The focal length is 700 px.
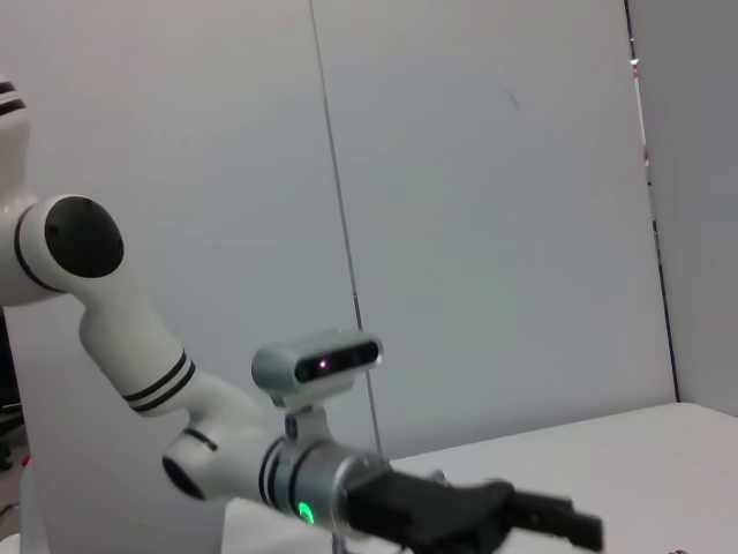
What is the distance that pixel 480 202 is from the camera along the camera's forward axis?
2.992 ft

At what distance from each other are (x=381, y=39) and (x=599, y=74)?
0.960 ft

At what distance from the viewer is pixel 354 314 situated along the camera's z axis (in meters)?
0.892

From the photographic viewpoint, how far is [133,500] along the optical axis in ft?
2.761

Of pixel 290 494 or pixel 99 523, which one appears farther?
pixel 99 523

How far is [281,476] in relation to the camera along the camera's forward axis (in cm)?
49.9

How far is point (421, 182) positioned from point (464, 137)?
0.081 meters

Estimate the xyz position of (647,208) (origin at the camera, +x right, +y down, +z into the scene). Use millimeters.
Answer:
(364, -95, 946)

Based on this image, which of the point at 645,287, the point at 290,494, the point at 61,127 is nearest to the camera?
the point at 290,494

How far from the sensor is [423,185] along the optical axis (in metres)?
0.898

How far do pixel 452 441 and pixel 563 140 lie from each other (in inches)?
16.63

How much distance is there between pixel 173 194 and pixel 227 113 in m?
0.118

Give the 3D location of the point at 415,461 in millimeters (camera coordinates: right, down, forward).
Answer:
(48, 227, 869)

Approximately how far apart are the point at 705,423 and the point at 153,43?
80.0 centimetres

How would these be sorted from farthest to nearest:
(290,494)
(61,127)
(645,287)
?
(645,287)
(61,127)
(290,494)

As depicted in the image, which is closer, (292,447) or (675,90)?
(292,447)

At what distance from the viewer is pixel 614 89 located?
0.930 m

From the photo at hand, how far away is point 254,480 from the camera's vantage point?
51.5cm

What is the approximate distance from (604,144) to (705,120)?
138mm

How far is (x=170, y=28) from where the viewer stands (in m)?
0.832

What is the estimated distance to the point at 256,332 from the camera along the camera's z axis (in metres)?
0.871

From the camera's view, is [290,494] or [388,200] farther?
[388,200]

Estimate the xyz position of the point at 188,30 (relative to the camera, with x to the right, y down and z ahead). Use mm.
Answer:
(-223, -294, 835)
